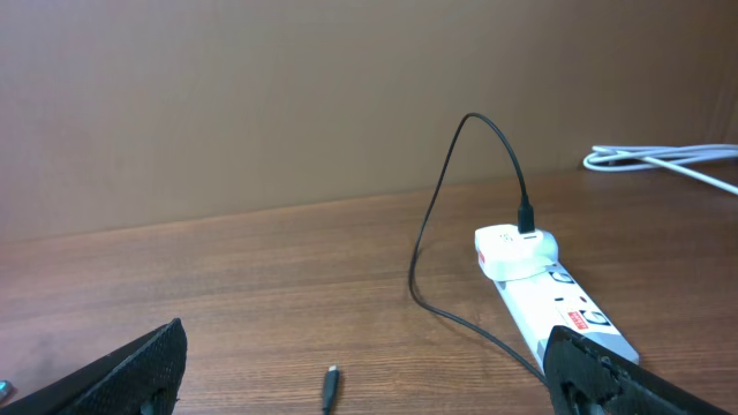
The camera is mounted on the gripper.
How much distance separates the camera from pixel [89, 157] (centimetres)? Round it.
62 cm
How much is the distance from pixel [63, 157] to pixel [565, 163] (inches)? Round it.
33 in
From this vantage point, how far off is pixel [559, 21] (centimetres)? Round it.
51 cm
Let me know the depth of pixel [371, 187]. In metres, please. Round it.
0.63 m
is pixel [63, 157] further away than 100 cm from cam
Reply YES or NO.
NO
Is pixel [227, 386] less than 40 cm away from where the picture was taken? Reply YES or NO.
YES
